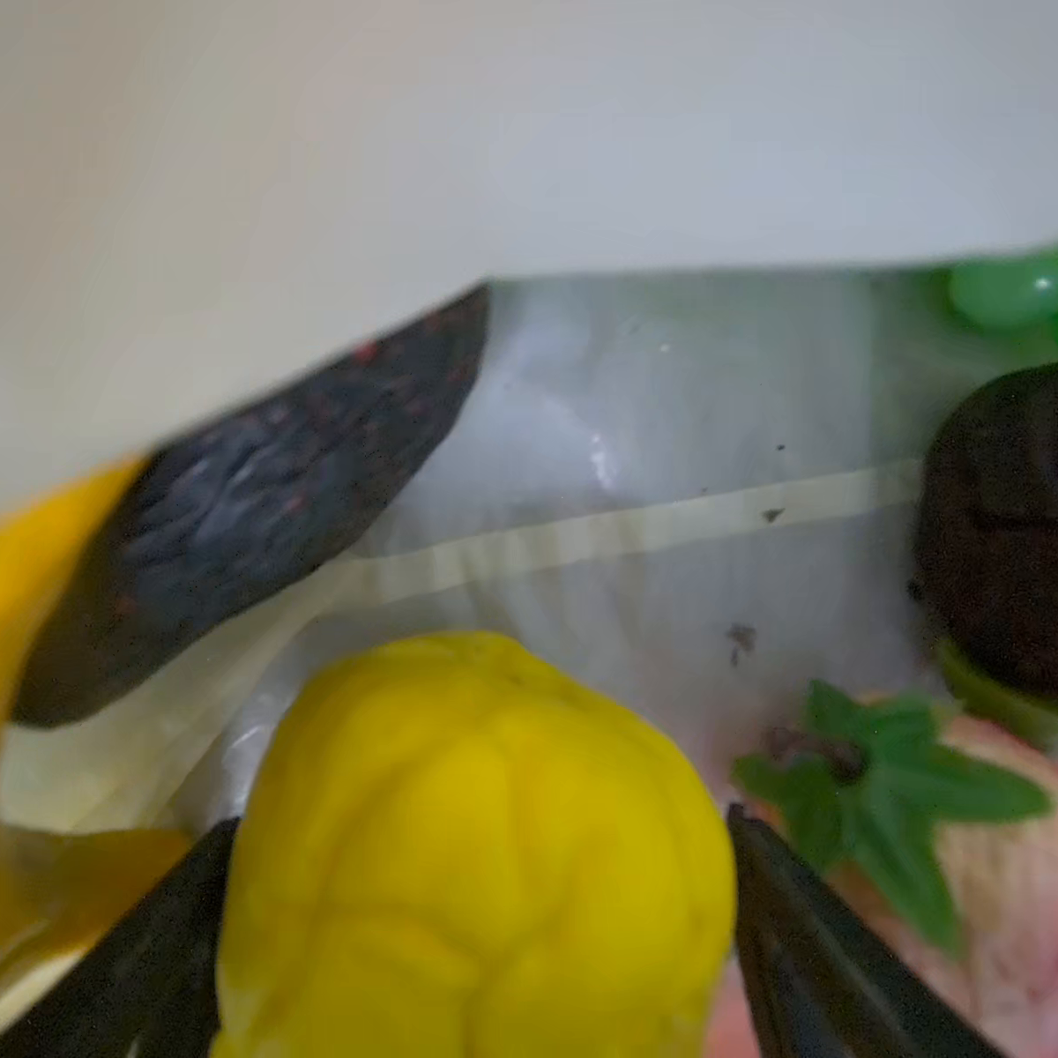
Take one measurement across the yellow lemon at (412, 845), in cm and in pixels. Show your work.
True span ≈ 6.3 cm
Edge pixels: (235, 845), (729, 845)
Span in pixels = 729 - 235 = 494 px
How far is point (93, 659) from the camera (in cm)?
6.7
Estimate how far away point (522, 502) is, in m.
0.115
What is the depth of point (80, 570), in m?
0.061
